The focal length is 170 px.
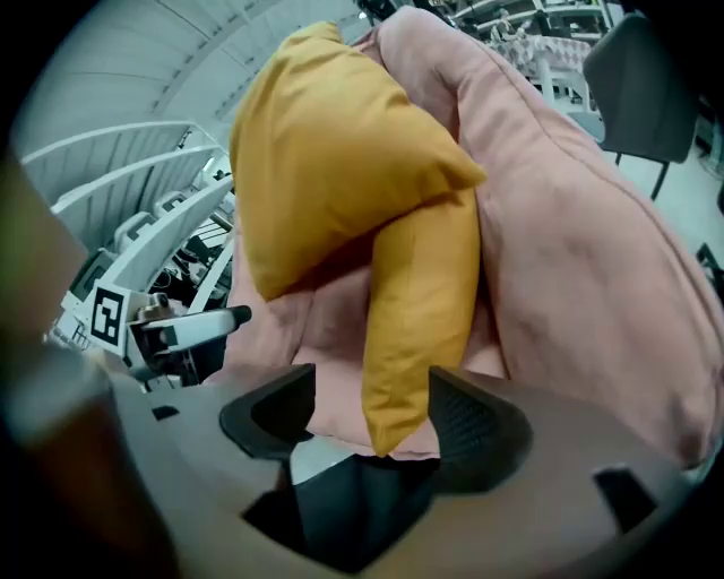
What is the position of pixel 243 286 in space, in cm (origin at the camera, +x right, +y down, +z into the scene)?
(-26.8, 0.1, 32.2)

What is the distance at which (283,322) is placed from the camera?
315 millimetres

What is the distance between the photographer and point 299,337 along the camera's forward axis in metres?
0.327

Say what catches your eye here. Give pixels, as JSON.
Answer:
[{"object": "pink seat", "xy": [588, 261]}]

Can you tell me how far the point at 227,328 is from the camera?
0.141 metres

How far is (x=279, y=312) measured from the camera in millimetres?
316

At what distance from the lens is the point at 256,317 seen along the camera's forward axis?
296 mm

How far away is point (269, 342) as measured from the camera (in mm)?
292

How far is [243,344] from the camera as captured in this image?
268 mm

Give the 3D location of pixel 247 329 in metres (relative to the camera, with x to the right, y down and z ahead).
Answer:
(-0.228, 0.083, 0.280)

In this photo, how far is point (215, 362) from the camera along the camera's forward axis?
0.560 feet
